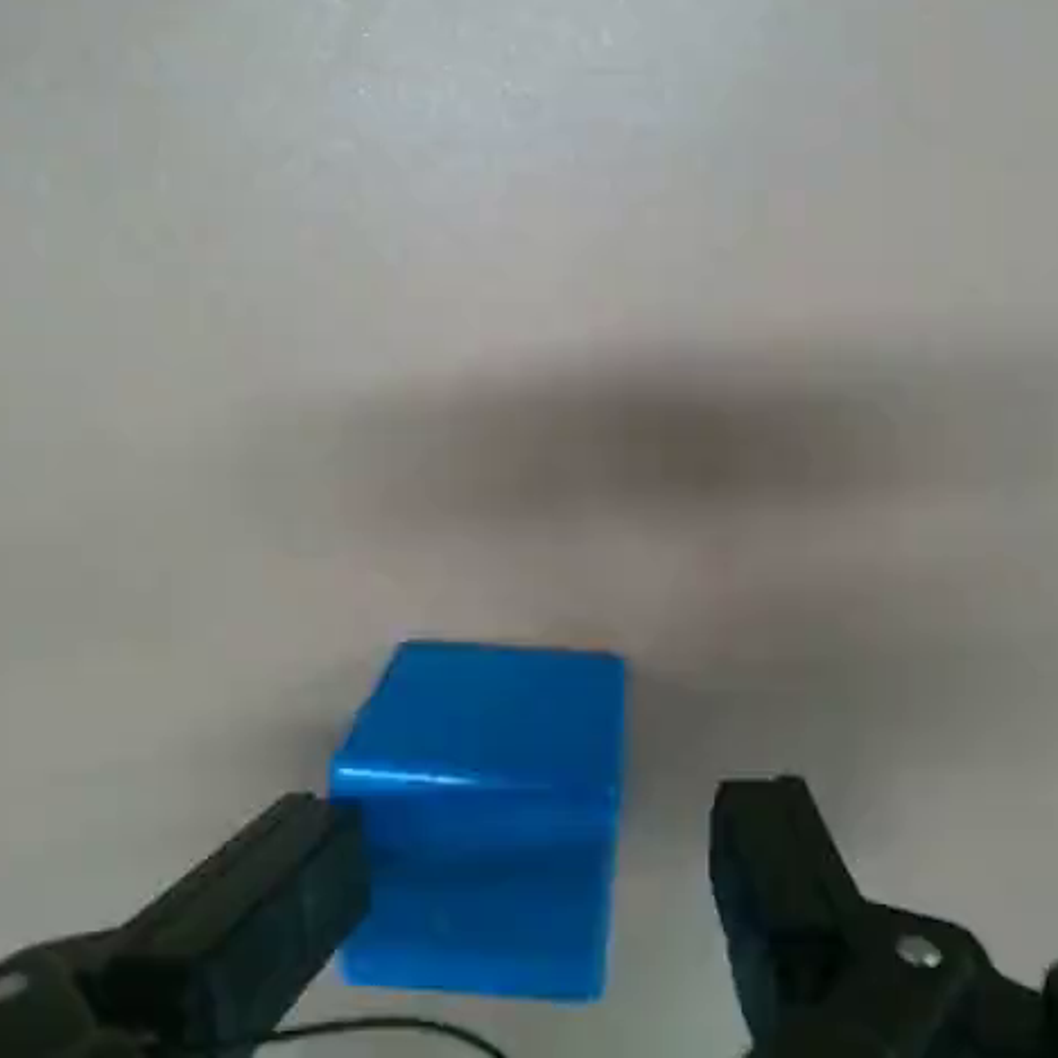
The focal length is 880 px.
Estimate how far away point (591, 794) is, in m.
0.144
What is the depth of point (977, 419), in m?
0.168
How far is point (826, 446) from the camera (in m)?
0.172
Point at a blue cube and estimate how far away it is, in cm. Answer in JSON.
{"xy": [480, 758], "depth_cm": 14.7}
